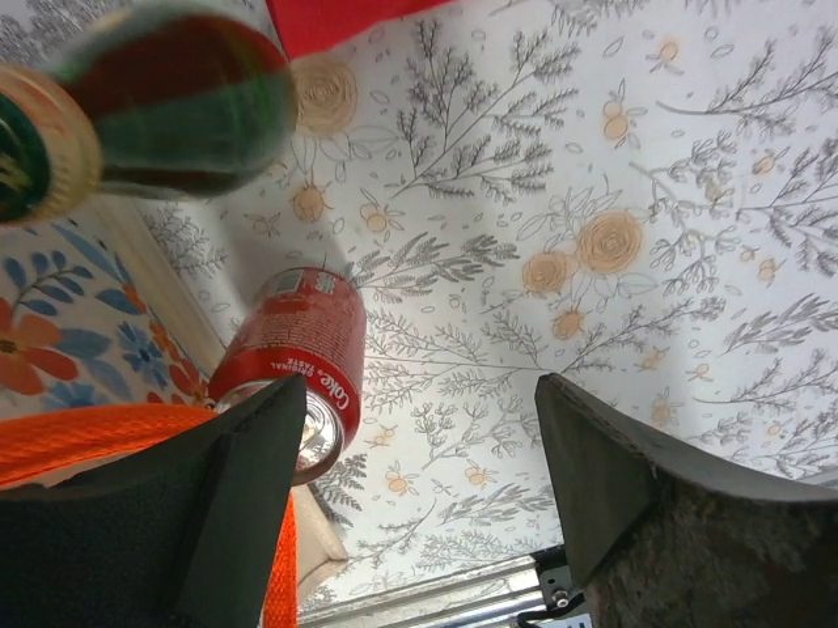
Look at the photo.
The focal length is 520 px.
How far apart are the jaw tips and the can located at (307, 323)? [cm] Roughly 9.4 centimeters
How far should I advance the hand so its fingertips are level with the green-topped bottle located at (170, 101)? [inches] Roughly 2.0 inches
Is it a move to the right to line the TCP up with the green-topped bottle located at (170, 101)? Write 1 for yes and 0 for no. 0
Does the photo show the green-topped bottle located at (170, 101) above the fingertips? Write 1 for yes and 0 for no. 1
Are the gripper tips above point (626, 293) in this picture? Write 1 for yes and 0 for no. 0
